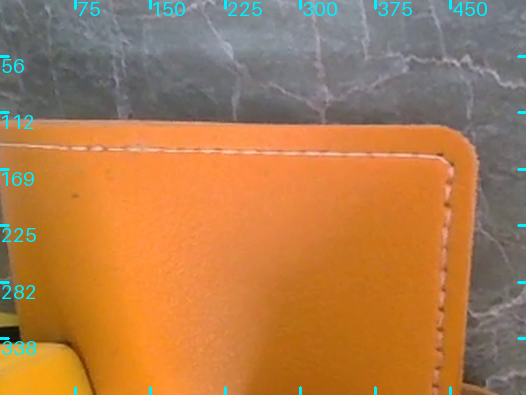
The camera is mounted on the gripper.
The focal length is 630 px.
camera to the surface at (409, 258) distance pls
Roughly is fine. 8 centimeters
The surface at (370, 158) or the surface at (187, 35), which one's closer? the surface at (370, 158)
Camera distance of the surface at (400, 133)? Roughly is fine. 8 centimeters
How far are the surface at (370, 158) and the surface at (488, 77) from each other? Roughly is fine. 2 centimeters
